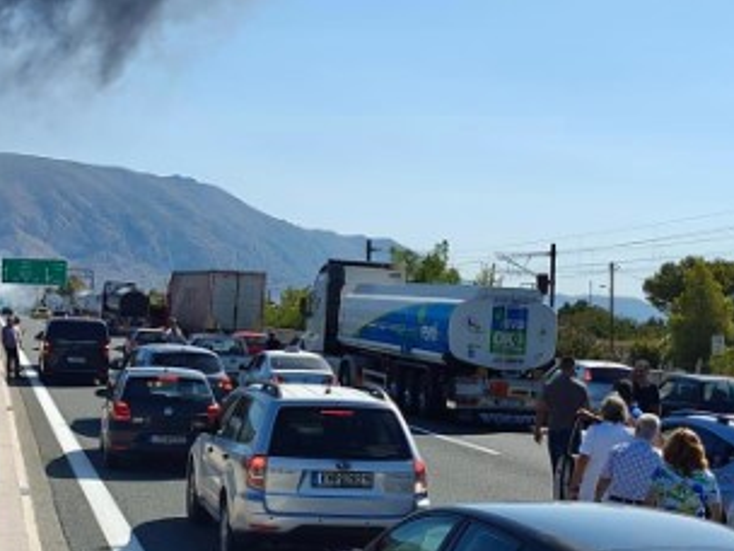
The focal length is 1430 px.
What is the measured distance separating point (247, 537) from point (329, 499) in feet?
2.52

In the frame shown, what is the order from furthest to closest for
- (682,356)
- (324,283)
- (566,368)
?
(682,356), (324,283), (566,368)

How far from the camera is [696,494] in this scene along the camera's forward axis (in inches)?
416

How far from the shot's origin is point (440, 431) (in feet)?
98.5

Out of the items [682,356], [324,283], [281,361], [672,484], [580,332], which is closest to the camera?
[672,484]

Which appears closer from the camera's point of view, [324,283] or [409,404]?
[409,404]

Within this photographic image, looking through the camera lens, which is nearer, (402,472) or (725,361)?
(402,472)

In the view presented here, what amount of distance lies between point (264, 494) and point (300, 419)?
810 millimetres

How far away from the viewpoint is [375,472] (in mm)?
12327

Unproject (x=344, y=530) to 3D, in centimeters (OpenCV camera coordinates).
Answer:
(-20, 216, 1217)

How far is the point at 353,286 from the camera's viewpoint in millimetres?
41906

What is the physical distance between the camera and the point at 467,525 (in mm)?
6958

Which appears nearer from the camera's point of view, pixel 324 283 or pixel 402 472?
pixel 402 472

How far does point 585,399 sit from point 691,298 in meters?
49.3

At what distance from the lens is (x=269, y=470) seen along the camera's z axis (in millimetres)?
12068

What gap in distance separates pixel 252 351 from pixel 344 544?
98.9 feet

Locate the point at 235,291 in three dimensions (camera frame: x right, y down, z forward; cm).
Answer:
(-553, 67, 5985)

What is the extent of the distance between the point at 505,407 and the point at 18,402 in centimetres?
1083

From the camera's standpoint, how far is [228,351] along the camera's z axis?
40204mm

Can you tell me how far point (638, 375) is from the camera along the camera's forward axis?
2795 cm

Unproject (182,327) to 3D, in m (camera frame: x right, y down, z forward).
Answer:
(-8.48, 2.39, 65.26)

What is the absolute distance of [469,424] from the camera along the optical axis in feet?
107

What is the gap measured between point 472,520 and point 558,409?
10.4 meters
